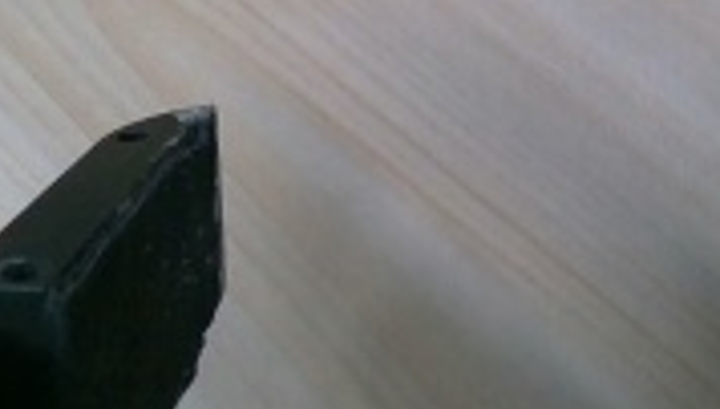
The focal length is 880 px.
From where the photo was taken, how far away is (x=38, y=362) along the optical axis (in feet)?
0.220

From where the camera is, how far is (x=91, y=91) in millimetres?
141

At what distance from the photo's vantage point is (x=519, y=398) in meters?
0.124

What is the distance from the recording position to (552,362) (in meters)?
0.124

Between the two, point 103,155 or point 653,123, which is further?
point 653,123

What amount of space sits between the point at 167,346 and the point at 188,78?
0.065 m

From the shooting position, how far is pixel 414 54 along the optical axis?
13.6 cm

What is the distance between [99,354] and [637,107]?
0.290 ft

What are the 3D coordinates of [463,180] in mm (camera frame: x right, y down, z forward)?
(16, -4, 131)

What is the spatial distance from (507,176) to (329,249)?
2.8cm

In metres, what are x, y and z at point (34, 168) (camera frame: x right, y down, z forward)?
(-0.049, -0.006, 0.140)

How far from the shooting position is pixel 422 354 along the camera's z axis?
127 mm

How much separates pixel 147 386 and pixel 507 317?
0.197 feet

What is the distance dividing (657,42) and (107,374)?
0.313 ft

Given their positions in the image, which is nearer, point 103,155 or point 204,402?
point 103,155

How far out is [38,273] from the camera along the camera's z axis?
66 millimetres

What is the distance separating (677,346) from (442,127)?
0.151ft

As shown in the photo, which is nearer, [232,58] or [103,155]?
[103,155]

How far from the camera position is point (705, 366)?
12.1cm

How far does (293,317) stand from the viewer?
13.0cm

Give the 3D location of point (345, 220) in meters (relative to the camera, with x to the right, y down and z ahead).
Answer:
(-0.002, 0.002, 0.132)
